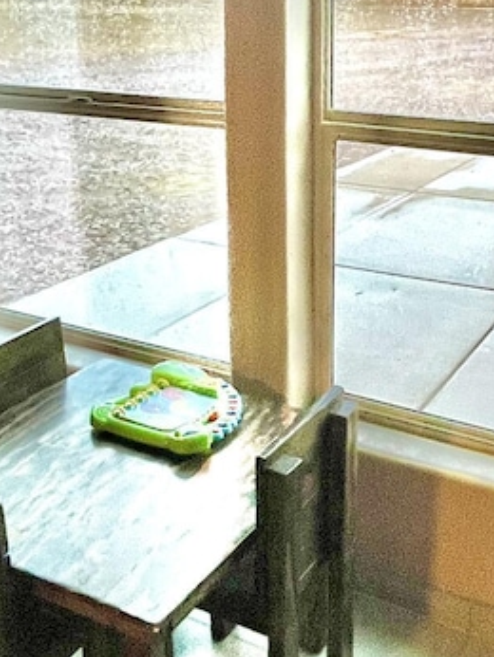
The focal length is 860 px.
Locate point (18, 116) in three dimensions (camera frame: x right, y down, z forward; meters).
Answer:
(-0.69, -0.65, 2.57)

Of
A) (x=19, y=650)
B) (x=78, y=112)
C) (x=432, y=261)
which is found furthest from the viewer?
(x=432, y=261)

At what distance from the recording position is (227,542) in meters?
1.54

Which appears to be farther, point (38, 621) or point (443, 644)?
point (443, 644)

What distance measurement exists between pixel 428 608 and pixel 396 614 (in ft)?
0.25

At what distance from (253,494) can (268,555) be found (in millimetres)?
122

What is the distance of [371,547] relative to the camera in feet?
7.12

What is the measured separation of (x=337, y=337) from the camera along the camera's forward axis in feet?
7.29

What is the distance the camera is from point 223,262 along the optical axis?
8.19 ft

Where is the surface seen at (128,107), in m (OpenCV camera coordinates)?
(-0.32, -0.60, 2.25)

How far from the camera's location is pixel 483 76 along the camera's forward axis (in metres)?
1.77

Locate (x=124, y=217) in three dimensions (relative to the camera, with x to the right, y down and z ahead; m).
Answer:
(-0.38, -0.35, 2.68)

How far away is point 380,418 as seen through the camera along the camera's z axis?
2181 millimetres

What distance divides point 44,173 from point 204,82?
78cm

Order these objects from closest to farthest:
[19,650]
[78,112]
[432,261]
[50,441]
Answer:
1. [19,650]
2. [50,441]
3. [78,112]
4. [432,261]

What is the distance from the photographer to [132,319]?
2.67m

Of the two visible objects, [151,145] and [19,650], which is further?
[151,145]

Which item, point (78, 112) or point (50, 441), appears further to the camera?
point (78, 112)

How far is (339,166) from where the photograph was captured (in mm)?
1992

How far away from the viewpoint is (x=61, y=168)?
2.66m

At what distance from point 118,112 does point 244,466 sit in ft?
3.44

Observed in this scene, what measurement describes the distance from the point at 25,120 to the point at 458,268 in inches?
59.5

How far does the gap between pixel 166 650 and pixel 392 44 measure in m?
1.31
